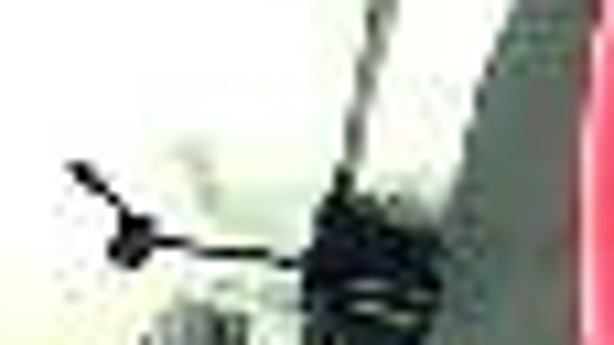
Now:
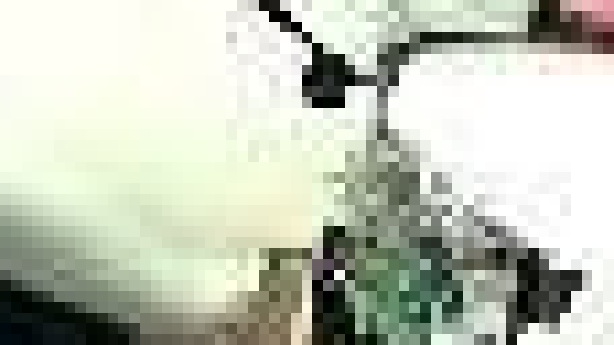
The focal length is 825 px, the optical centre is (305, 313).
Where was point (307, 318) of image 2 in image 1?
out of view
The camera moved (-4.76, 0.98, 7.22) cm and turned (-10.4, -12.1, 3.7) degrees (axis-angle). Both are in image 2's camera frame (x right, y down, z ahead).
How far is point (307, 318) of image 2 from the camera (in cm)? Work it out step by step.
Match in image 1: out of view, so can't triangulate
Depth by eye ~ 287.6 cm
